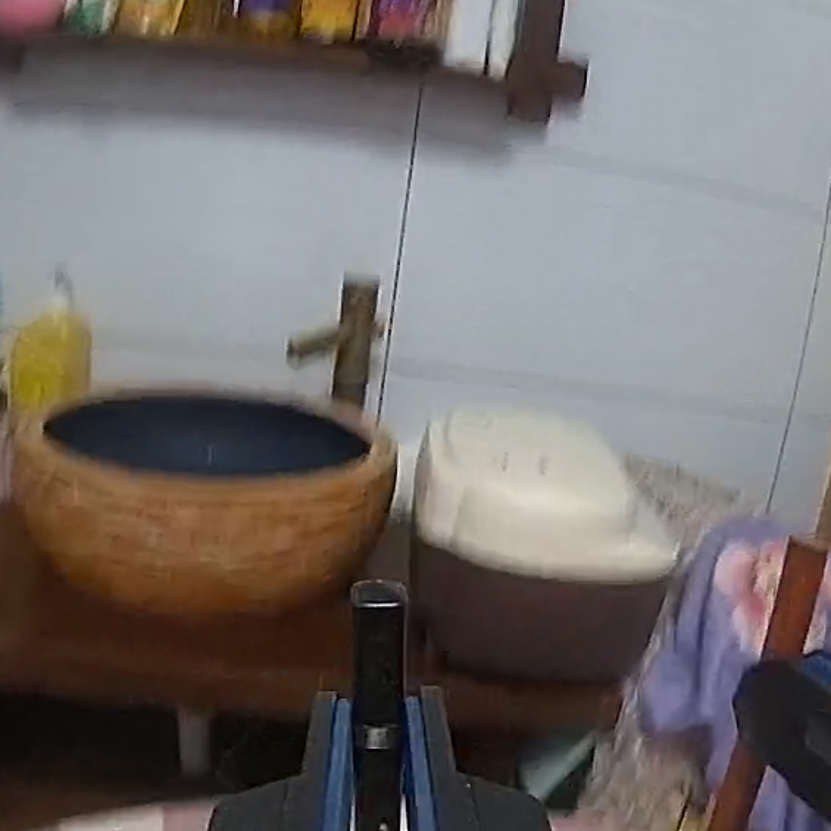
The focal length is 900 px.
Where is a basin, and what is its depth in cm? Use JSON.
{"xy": [159, 499], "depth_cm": 72.7}
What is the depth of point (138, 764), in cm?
98.3
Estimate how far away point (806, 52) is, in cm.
105.1
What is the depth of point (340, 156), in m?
1.06
